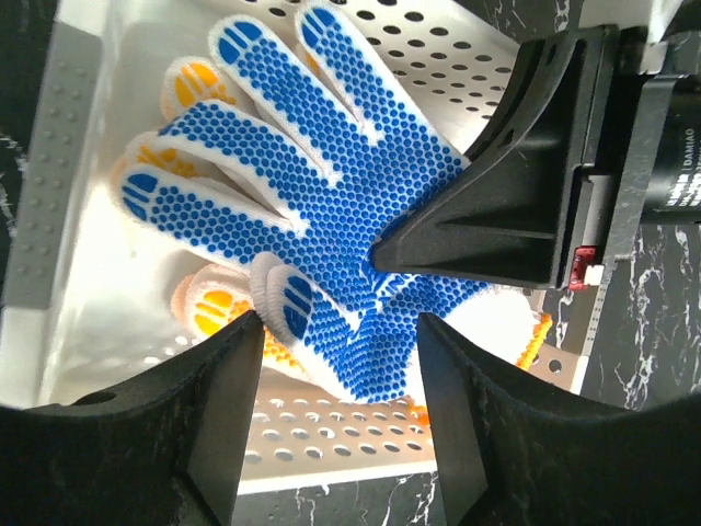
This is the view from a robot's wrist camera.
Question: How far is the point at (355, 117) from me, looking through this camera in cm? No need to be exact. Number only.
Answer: 18

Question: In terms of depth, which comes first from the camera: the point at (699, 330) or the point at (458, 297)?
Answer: point at (458, 297)

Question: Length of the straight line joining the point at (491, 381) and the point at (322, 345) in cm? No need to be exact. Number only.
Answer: 10

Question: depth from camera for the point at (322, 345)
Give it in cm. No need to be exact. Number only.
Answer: 17

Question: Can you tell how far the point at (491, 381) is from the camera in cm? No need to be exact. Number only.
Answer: 8

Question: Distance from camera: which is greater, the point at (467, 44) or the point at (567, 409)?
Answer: point at (467, 44)

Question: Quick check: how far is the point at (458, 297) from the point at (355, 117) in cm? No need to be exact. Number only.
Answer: 10

